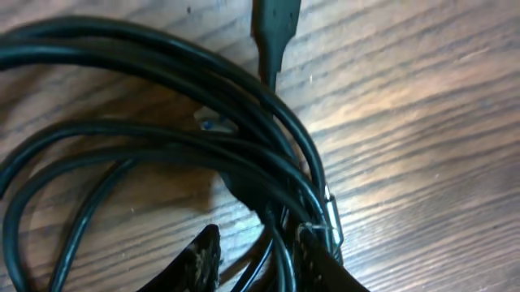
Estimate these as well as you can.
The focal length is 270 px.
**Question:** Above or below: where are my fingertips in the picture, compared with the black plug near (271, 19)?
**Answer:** below

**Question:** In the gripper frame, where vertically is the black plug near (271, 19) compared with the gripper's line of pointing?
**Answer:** 0.072 m up

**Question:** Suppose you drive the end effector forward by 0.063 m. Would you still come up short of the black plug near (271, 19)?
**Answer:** no

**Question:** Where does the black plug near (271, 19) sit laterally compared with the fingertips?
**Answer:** 0.004 m to the right

